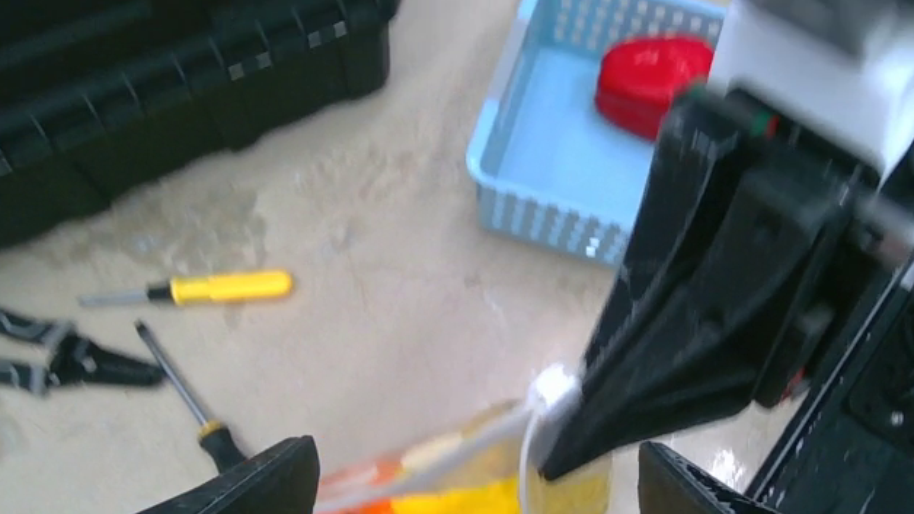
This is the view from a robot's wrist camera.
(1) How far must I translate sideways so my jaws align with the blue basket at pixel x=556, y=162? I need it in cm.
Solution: Right 4.8 cm.
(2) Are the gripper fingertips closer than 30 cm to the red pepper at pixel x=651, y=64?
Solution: No.
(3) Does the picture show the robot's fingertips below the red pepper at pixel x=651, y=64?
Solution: Yes.
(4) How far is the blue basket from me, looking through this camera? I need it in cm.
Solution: 52.3 cm.
